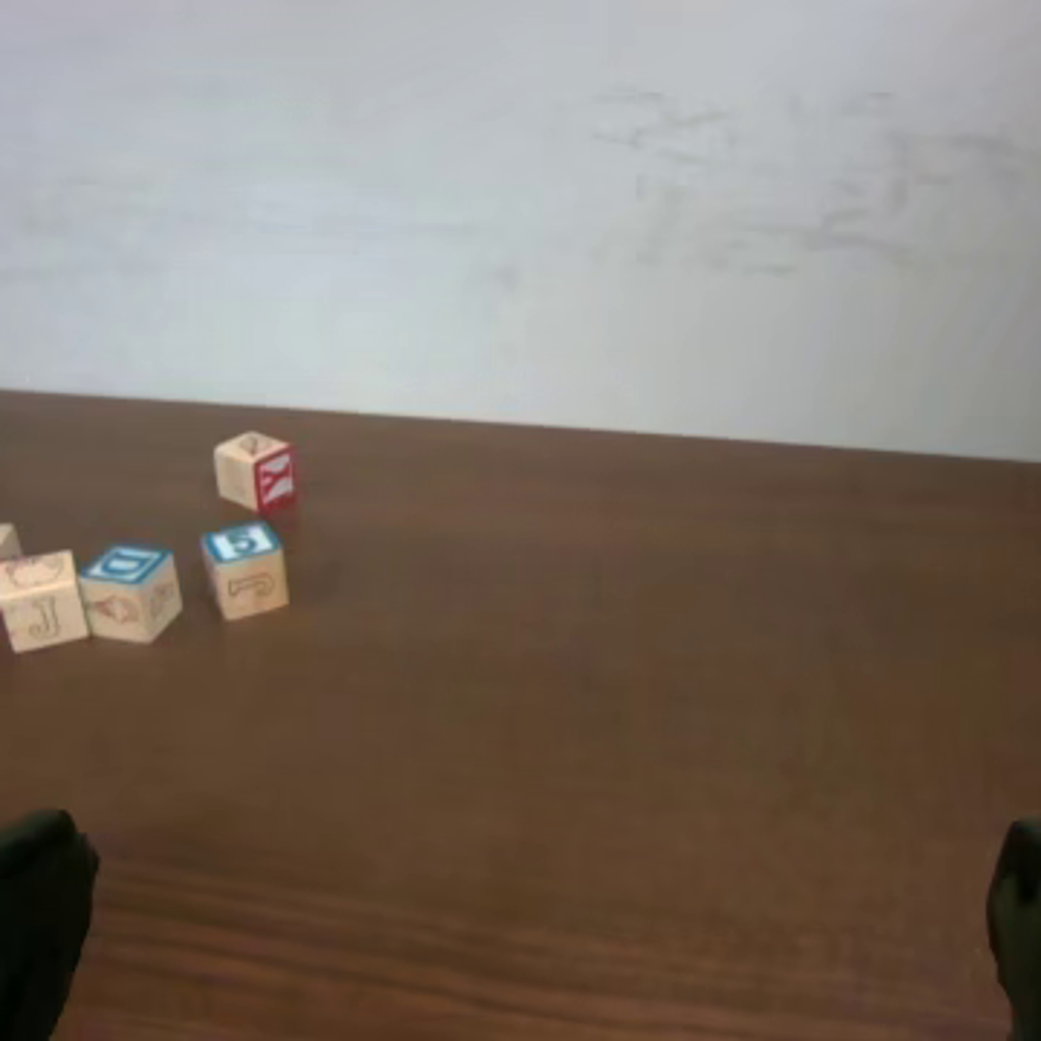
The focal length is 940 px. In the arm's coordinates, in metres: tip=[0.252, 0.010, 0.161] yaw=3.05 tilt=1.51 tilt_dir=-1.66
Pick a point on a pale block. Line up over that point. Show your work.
Pale block: at (39, 591)
Where the gripper would land: below the image
Error right in the image ≈ -0.208 m
Error up in the image ≈ 0.264 m
Image right, in the arm's axes = (cos(yaw), sin(yaw)) = (cos(3.05), sin(3.05)) = (-0.996, 0.091)
Image up, in the arm's axes = (-sin(yaw), cos(yaw)) = (-0.091, -0.996)
Move = error right × image right + error up × image up = -0.208 × (-0.996, 0.091) + 0.264 × (-0.091, -0.996) = (0.183, -0.282) m
Target = tip + move = (0.252, 0.010) + (0.183, -0.282) = (0.435, -0.272) m
Distance to move = √(0.183² + (-0.282)²) = 0.336 m
Lined up before moving (within 0.02 m)? 0.336 ≥ 0.02, so no
